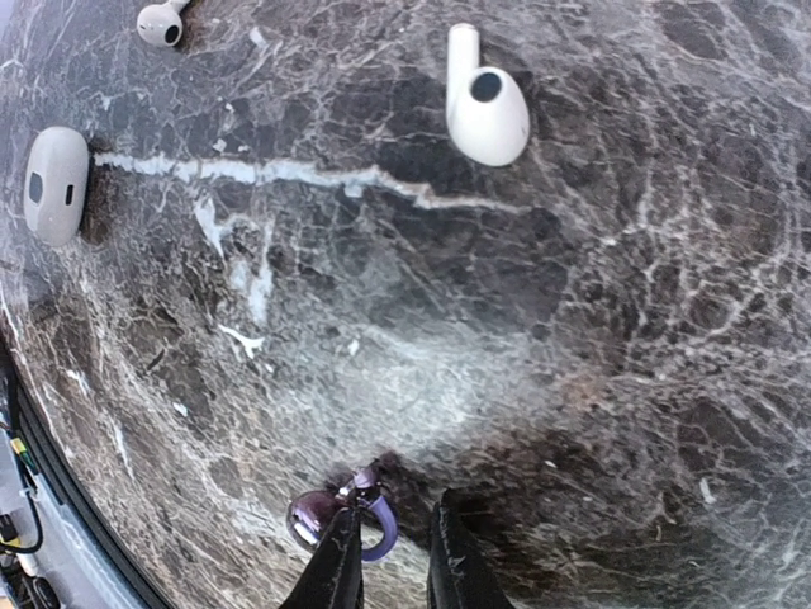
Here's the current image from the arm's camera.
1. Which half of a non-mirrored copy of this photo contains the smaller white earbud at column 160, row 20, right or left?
left
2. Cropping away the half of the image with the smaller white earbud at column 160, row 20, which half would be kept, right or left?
right
